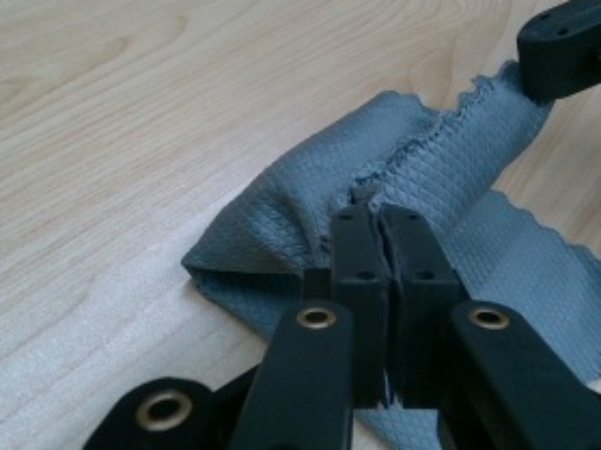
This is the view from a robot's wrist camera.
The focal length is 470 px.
Question: please estimate depth for the spot at (106, 173)
Tell me briefly.
Answer: From the lens, the spot at (106, 173) is about 177 millimetres away.

Question: please estimate depth for the cloth seen at (291, 227)
Tell me briefly.
Answer: From the lens, the cloth seen at (291, 227) is about 114 millimetres away.

Question: please estimate depth for the spot at (511, 102)
Tell me briefly.
Answer: From the lens, the spot at (511, 102) is about 138 millimetres away.

Question: please estimate depth for the spot at (82, 397)
Tell me briefly.
Answer: From the lens, the spot at (82, 397) is about 135 millimetres away.

Question: please estimate depth for the spot at (65, 278)
Tell me briefly.
Answer: From the lens, the spot at (65, 278) is about 152 millimetres away.

